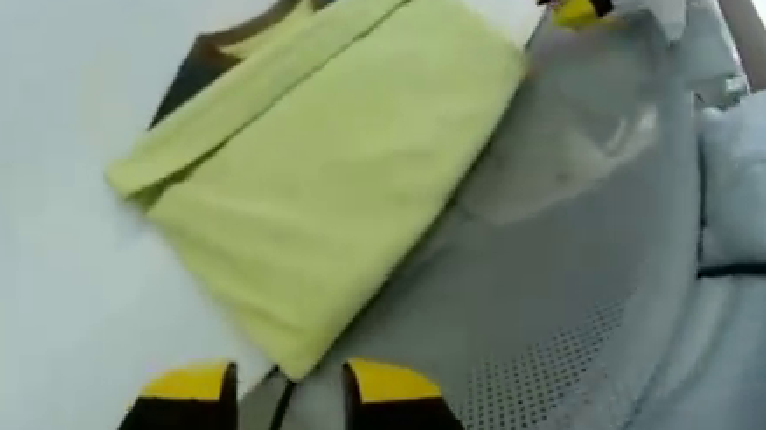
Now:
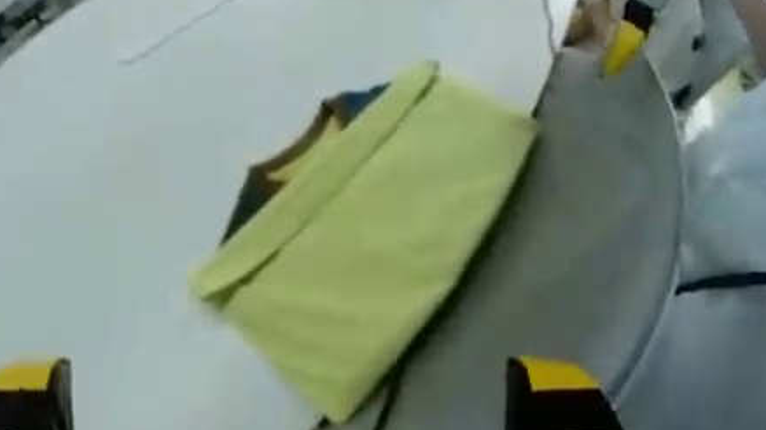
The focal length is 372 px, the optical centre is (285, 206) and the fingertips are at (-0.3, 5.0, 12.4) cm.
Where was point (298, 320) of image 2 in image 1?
[242, 234]
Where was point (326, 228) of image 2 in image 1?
[285, 122]
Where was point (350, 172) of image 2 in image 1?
[320, 62]
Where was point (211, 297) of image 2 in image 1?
[133, 195]
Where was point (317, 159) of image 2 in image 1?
[281, 41]
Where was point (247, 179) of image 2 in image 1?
[193, 48]
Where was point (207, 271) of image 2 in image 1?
[129, 161]
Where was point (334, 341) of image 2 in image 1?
[290, 266]
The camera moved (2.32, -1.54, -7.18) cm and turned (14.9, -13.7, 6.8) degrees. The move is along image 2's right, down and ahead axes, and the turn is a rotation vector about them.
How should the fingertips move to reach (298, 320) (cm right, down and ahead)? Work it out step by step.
Match in image 1: (242, 234)
Lens distortion: small
With the camera's turn undone = (242, 234) rotated by (-14.9, 13.7, -6.8) degrees = (342, 336)
Disparity in x = 342 - 298 = 44 px
Pixels from centre = 342 - 285 = 57 px
Depth = (focal length × move right - pixels from centre × move ahead) / disparity = (372 × 2.32 - 57 × (-7.18)) / 44 = (863.04 - (-409.26)) / 44 = 1272.3 / 44 = 28.9 cm
Right of the camera ≈ 1.0 cm
Down from the camera ≈ 9.2 cm
From the fingertips = (right, down, depth) - fingertips = (1.0, 9.2, 28.9) - (-0.3, 5.0, 12.4) = (1.3, 4.2, 16.5) cm
Is that point where the fingertips would close? no
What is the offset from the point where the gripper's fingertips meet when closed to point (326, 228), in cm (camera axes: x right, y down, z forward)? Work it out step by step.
Match in image 1: (285, 122)
Lens distortion: small
With the camera's turn undone = (285, 122) rotated by (-14.9, 13.7, -6.8) degrees = (371, 215)
Disparity in x = 371 - 326 = 45 px
Pixels from centre = 371 - 285 = 86 px
Depth = (focal length × move right - pixels from centre × move ahead) / disparity = (372 × 2.32 - 86 × (-7.18)) / 45 = (863.04 - (-617.48)) / 45 = 1480.52 / 45 = 32.9 cm
Right of the camera = (x - centre x) × depth / focal length = (326 - 285) × 32.9 / 372 = 3.6 cm
Down from the camera = (y - centre y) × depth / focal length = (228 - 206) × 32.9 / 372 = 1.9 cm
From the fingertips = (right, down, depth) - fingertips = (3.6, 1.9, 32.9) - (-0.3, 5.0, 12.4) = (3.9, -3.1, 20.5) cm
Is that point where the fingertips would close? no
